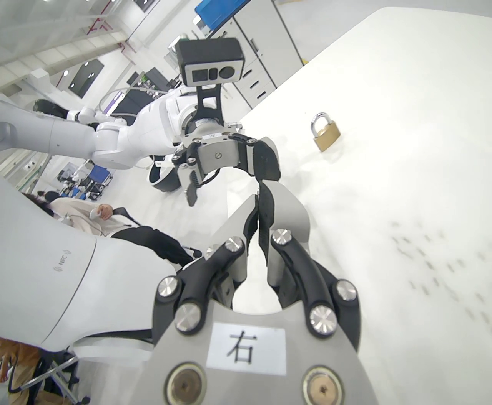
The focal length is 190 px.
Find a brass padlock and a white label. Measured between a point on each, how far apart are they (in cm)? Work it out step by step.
Brass padlock: pixel (328, 134), depth ≈ 30.9 cm
White label: pixel (238, 348), depth ≈ 5.0 cm
Difference in the image plane ≈ 19.8 cm
Depth difference = 30.9 - 5.0 = 25.9 cm
Distance = √(difference in the image plane² + depth difference²) = √(19.8² + 25.9²) = 32.6 cm
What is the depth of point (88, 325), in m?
0.29
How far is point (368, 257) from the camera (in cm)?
19.8
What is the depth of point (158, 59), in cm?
500.7
